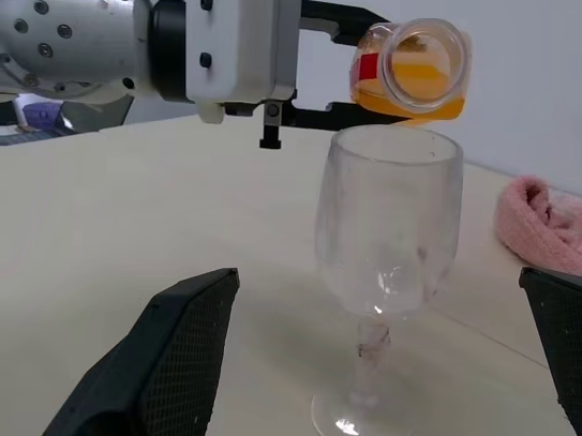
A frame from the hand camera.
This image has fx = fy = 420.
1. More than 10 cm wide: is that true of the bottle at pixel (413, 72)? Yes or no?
no
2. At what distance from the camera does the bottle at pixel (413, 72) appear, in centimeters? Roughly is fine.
18 cm
